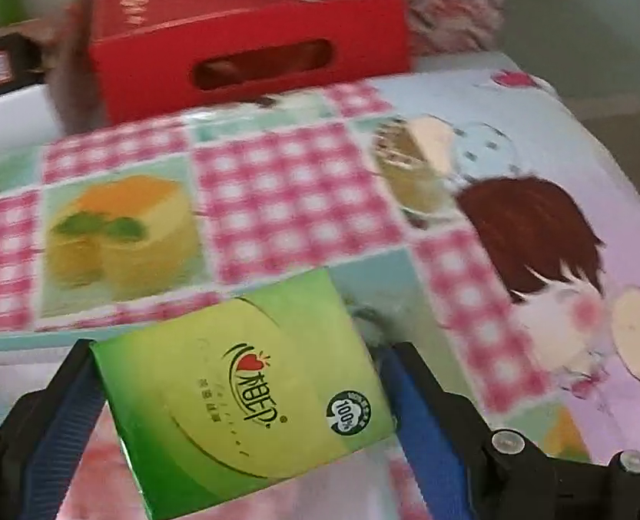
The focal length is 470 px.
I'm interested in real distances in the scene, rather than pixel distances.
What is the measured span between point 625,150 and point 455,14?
0.78m

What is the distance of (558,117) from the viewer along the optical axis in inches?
14.78

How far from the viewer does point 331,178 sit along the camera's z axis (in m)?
0.33

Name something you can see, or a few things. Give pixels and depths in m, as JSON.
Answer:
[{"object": "checked tablecloth", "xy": [277, 202], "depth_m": 0.316}, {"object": "flat green tissue pack", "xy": [243, 405], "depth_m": 0.102}]

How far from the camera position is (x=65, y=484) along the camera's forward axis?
7.9 cm

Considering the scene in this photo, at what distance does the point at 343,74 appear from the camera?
467 mm

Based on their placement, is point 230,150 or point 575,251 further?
point 230,150

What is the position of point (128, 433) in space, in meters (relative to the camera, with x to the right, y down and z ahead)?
(-0.041, 0.040, 0.095)

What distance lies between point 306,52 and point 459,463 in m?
0.44

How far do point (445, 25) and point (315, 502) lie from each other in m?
0.55

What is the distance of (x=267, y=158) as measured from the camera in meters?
0.34

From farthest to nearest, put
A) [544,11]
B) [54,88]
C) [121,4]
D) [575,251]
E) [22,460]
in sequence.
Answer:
[544,11], [121,4], [54,88], [575,251], [22,460]

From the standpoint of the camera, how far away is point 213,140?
0.35 m

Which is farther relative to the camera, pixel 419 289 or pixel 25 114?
pixel 25 114

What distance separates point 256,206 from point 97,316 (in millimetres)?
127

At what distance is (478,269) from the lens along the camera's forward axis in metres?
0.29

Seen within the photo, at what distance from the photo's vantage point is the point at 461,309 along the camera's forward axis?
0.28 m

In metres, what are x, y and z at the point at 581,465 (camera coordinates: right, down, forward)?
(0.053, 0.041, 0.077)
